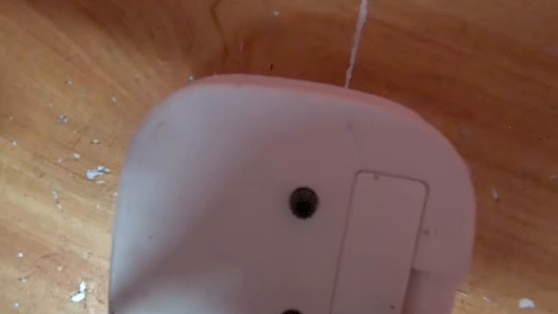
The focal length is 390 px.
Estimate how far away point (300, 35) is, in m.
0.13
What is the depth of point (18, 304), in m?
0.15
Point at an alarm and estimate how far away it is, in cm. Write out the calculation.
Position in the image: (276, 265)
Edge pixels: (114, 227), (455, 300)
Size in pixels = √((455 − 114)² + (300 − 227)²) = 349 px
True size ≈ 8.6 cm
Depth = focal length × true size / size in pixels = 390 × 8.6 / 349 = 9.6 cm
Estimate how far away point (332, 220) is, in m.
0.09
